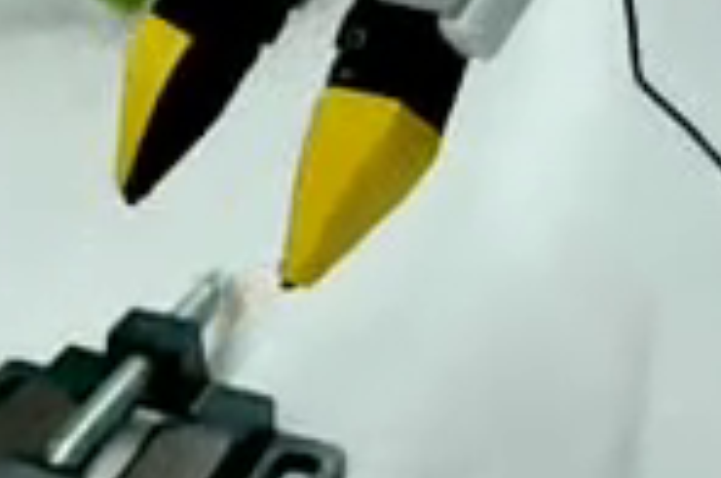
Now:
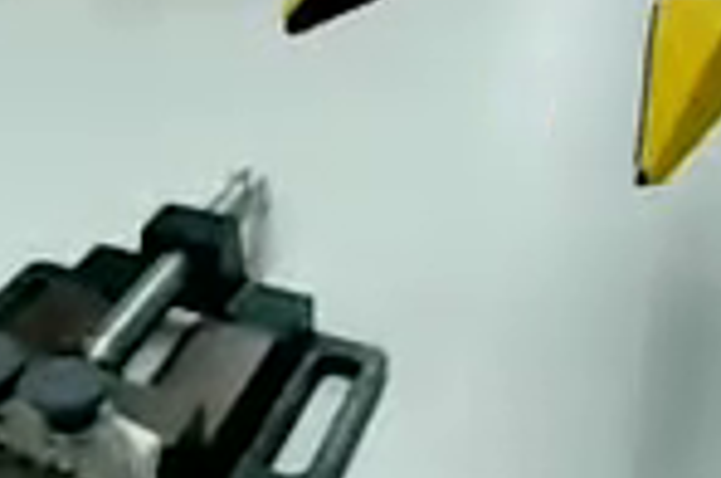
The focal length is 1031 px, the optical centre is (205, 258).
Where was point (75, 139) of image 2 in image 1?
[55, 233]
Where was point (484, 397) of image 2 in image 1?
out of view
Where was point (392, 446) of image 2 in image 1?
out of view
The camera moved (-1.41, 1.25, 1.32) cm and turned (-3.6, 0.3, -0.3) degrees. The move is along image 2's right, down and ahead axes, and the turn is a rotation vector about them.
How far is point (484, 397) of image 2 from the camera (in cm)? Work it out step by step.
In image 1: out of view, so can't triangulate
Estimated depth ≈ 32.7 cm
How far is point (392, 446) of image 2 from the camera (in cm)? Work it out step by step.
In image 1: out of view, so can't triangulate
Estimated depth ≈ 30.7 cm
